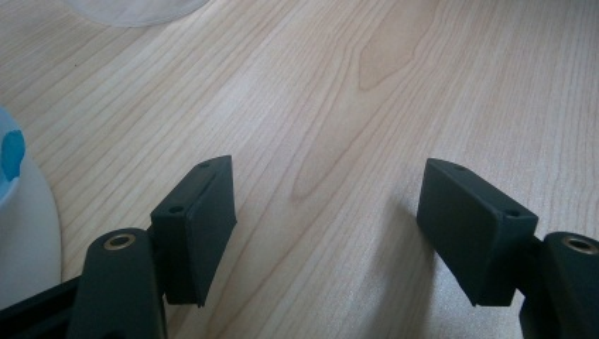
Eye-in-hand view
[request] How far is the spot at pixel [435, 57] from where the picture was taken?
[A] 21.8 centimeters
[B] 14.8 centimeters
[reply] B
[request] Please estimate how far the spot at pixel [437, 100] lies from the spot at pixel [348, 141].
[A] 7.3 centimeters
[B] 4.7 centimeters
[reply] B
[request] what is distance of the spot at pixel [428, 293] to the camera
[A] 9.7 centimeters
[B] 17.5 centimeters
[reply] A
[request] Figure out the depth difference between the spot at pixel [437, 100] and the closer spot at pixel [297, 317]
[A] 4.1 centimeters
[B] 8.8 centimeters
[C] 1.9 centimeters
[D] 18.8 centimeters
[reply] A
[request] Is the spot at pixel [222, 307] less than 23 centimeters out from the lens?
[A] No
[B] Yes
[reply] B
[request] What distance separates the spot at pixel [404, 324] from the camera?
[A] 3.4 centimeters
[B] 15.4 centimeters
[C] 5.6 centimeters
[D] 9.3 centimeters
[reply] D
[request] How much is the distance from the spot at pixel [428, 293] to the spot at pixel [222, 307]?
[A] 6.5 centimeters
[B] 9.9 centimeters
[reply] A
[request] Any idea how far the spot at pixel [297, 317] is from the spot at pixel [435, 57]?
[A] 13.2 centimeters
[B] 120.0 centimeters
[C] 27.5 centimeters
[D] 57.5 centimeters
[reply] A
